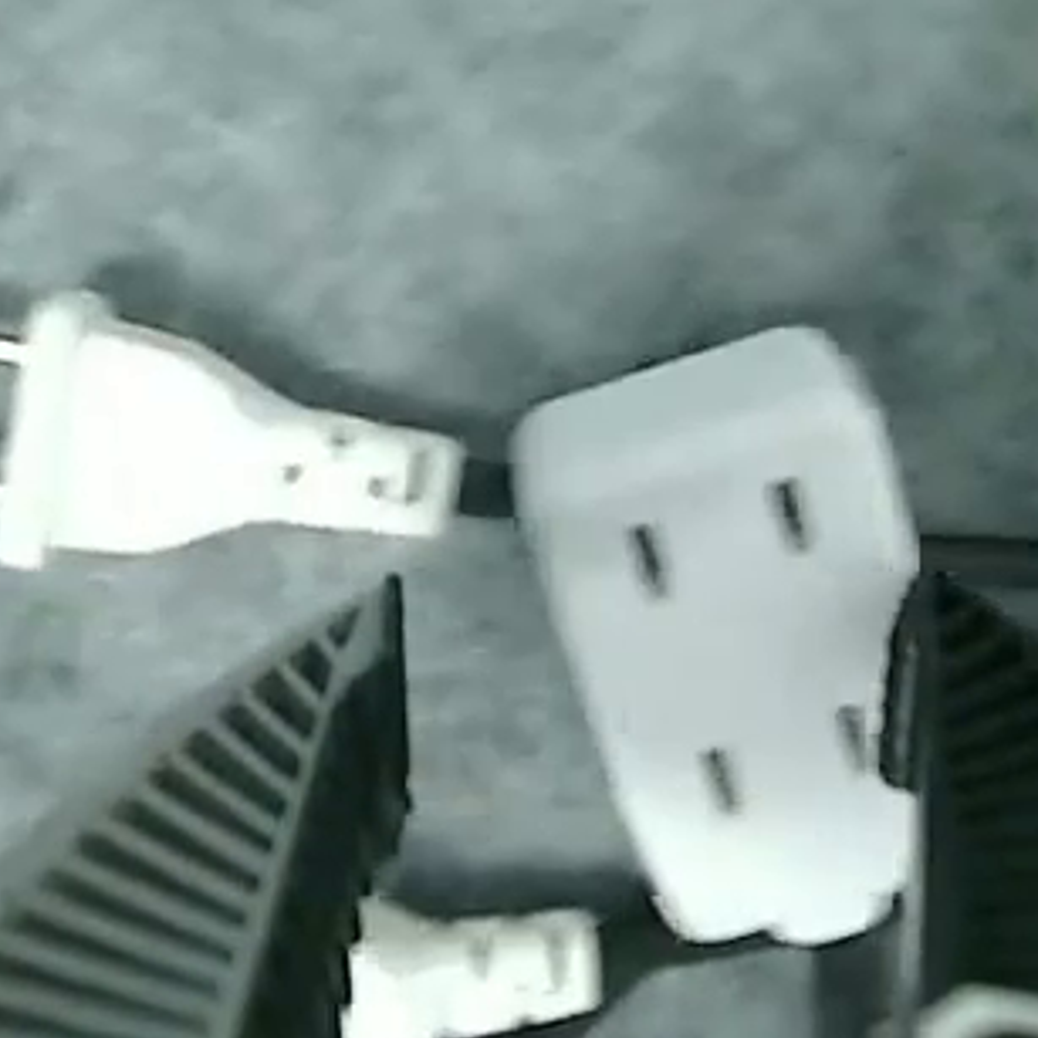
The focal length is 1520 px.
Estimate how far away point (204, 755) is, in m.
0.10
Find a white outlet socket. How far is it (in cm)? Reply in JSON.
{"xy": [725, 627], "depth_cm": 13.6}
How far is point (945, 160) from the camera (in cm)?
14.8
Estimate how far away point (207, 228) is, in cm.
14.3
